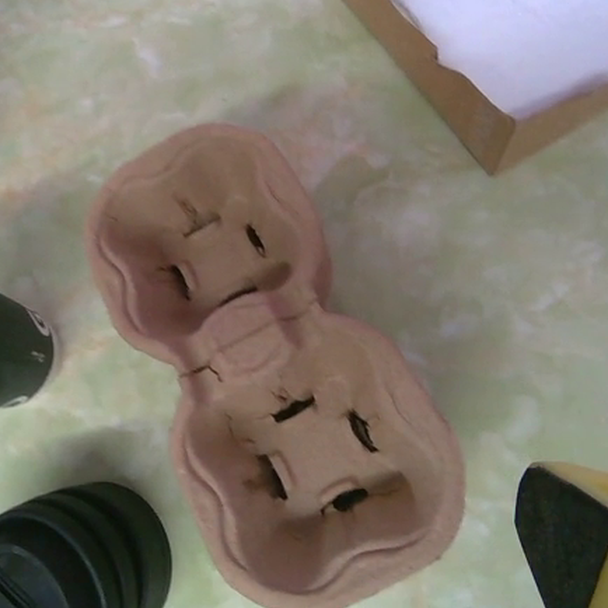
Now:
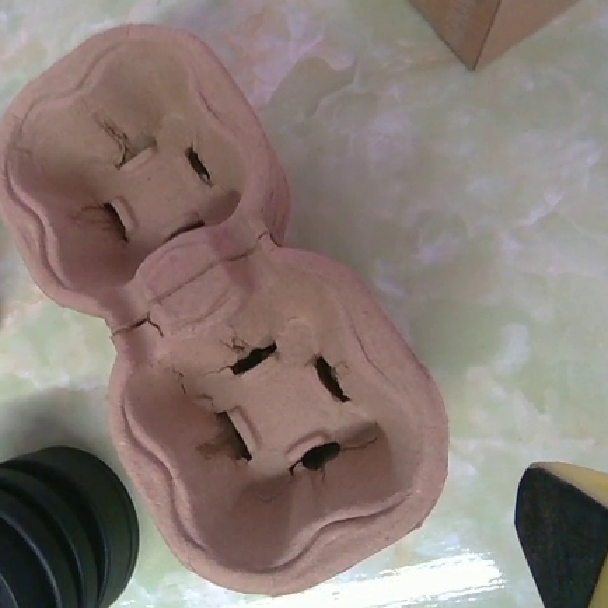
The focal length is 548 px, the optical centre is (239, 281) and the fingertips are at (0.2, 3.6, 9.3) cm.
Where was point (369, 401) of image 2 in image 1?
[395, 451]
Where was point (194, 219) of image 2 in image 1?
[248, 284]
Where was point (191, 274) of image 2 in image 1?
[250, 330]
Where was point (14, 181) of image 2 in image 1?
[104, 242]
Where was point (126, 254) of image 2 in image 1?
[188, 310]
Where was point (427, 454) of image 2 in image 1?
[447, 497]
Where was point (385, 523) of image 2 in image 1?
[409, 554]
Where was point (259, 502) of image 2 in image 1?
[292, 539]
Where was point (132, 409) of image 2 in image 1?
[191, 442]
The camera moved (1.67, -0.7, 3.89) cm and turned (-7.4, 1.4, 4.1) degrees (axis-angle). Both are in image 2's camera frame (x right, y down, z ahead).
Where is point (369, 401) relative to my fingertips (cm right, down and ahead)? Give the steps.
Same point in image 1: (395, 451)
Lens distortion: small
With the camera's turn undone = (395, 451) rotated by (7.4, -1.4, -4.1) degrees = (385, 365)
Shift in y = 365 − 401 = -36 px
Pixels from centre = 365 − 281 = 84 px
Depth = (focal length × move down − pixels from centre × move ahead) ÷ shift = (548 × (-0.7) − 84 × 3.89) ÷ (-36) = (-383.6 − 326.76) ÷ (-36) = -710.36 ÷ (-36) = 19.7 cm
Right of the camera = (x − centre x) × depth ÷ focal length = (369 − 239) × 19.7 ÷ 548 = 4.7 cm
Down from the camera = (y − centre y) × depth ÷ focal length = (401 − 281) × 19.7 ÷ 548 = 4.3 cm
Offset = (right, down, depth) − fingertips = (4.7, 4.3, 19.7) − (0.2, 3.6, 9.3) = (4.5, 0.7, 10.4) cm
Is that point where the fingertips would close? no
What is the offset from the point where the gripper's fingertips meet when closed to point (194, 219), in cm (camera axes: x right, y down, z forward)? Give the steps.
Same point in image 1: (248, 284)
Lens distortion: small
With the camera's turn undone = (248, 284) rotated by (7.4, -1.4, -4.1) degrees = (232, 213)
Shift in x = 232 − 194 = 38 px
Pixels from centre = 232 − 239 = -7 px
Depth = (focal length × move right − pixels from centre × move ahead) ÷ shift = (548 × 1.67 − (-7) × 3.89) ÷ 38 = (915.16 − (-27.23)) ÷ 38 = 942.39 ÷ 38 = 24.8 cm
Right of the camera = (x − centre x) × depth ÷ focal length = (194 − 239) × 24.8 ÷ 548 = -2.0 cm
Down from the camera = (y − centre y) × depth ÷ focal length = (219 − 281) × 24.8 ÷ 548 = -2.8 cm
Offset = (right, down, depth) − fingertips = (-2.0, -2.8, 24.8) − (0.2, 3.6, 9.3) = (-2.2, -6.4, 15.5) cm
Is that point where the fingertips would close? no
